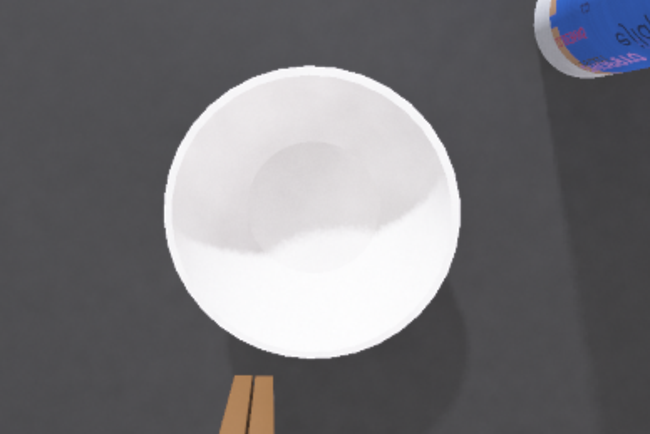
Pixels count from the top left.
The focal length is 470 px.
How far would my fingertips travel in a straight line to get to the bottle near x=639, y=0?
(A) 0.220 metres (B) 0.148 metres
(B)

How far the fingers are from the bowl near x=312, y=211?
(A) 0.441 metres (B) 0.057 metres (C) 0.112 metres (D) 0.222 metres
(C)

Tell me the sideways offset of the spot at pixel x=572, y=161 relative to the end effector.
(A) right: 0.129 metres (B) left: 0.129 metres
(A)

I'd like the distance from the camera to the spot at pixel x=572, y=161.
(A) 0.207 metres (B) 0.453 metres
(A)

